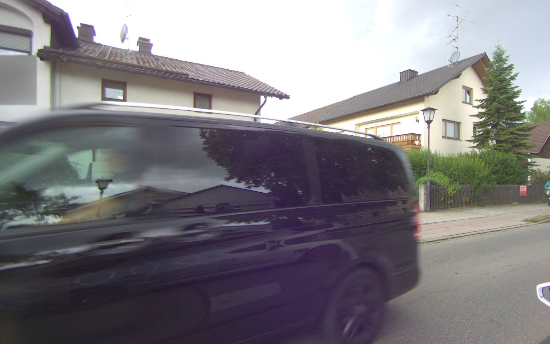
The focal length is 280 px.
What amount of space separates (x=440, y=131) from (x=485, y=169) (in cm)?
769

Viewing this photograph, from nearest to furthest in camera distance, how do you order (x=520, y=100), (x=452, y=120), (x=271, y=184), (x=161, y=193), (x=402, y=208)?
1. (x=161, y=193)
2. (x=271, y=184)
3. (x=402, y=208)
4. (x=520, y=100)
5. (x=452, y=120)

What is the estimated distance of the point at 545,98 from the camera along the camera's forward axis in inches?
1612

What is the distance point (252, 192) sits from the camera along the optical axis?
2.04 meters

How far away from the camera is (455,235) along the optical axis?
7.35 m

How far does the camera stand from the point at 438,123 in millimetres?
20237

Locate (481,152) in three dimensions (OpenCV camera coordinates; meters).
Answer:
(12.63, -1.31, 17.41)

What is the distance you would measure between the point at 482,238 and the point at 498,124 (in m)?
15.5

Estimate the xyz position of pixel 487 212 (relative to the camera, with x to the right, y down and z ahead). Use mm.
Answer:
(8539, 1498, 11414)

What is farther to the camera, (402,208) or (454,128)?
(454,128)

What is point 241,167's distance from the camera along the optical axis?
242 centimetres

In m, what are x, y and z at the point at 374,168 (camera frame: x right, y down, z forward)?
(0.89, -0.05, 2.56)

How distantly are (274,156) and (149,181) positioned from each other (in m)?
0.86

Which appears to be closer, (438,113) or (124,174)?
(124,174)

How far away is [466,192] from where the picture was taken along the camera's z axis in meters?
13.8

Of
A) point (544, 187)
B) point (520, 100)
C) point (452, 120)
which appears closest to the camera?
point (544, 187)

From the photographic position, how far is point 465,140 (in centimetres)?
2213

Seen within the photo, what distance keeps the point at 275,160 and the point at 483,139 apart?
23255 mm

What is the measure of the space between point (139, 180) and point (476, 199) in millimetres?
16585

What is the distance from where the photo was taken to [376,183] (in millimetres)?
2774

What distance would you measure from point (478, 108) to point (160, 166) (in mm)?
27996

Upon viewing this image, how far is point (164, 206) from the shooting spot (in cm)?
325
